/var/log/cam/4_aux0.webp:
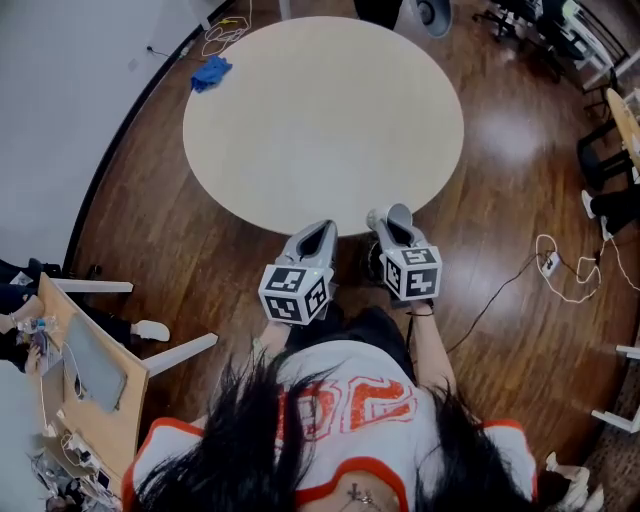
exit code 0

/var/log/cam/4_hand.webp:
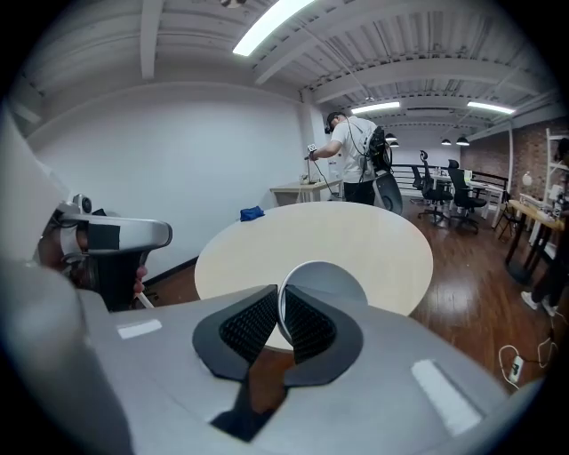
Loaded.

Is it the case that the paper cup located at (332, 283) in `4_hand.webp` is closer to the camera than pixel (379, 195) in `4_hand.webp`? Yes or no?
Yes.
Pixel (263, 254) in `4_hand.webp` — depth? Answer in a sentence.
Pixel (263, 254) in `4_hand.webp` appears at a camera distance of 0.45m.
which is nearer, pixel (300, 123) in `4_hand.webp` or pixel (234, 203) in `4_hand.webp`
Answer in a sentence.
For pixel (300, 123) in `4_hand.webp` versus pixel (234, 203) in `4_hand.webp`, closer to the camera is pixel (234, 203) in `4_hand.webp`.
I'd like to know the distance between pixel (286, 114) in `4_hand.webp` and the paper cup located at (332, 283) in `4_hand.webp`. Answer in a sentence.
The vector from pixel (286, 114) in `4_hand.webp` to the paper cup located at (332, 283) in `4_hand.webp` has a length of 2.96m.
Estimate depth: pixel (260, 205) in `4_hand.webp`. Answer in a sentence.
The picture puts pixel (260, 205) in `4_hand.webp` at a depth of 2.20m.
